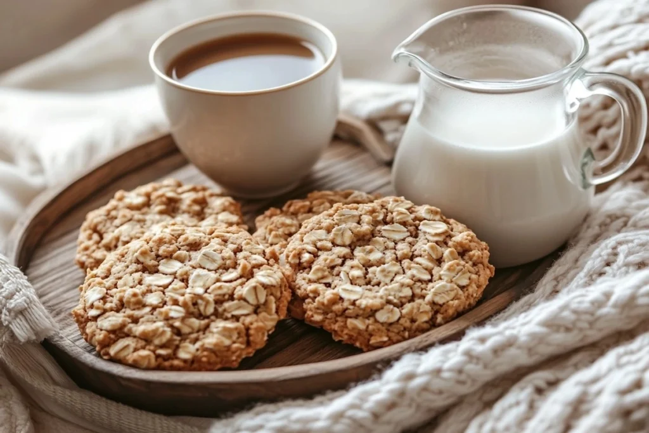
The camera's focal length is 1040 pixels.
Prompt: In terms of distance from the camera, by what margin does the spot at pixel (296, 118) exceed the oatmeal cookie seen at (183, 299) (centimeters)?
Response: 6.6

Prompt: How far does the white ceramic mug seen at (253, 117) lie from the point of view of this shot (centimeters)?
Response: 46.7

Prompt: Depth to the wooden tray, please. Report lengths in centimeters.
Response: 42.7

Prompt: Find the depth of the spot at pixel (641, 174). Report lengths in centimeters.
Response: 48.7

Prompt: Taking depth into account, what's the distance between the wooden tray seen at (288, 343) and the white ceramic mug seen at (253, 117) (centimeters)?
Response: 10.5

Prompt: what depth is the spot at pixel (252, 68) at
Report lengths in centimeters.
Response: 50.5

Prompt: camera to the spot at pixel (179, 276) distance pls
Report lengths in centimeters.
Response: 42.1

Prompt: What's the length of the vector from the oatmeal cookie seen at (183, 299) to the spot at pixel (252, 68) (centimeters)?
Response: 14.3

